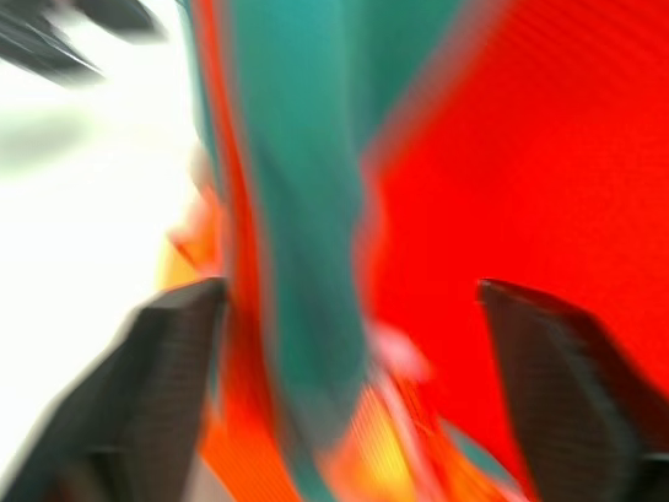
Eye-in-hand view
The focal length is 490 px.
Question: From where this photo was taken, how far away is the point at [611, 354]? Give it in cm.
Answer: 6.7 cm

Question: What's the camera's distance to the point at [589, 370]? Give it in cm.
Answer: 6.6 cm

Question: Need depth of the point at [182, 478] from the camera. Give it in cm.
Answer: 7.6 cm

